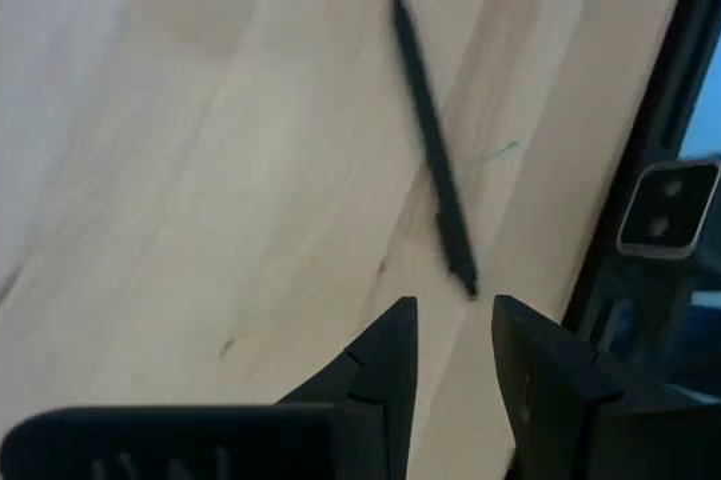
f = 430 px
What's the range from the camera to the thin black pen at pixel [431, 147], in metres? -> 0.200 meters.
vertical gripper-frame offset to the thin black pen at pixel [431, 147], in metres? -> 0.029 meters up.
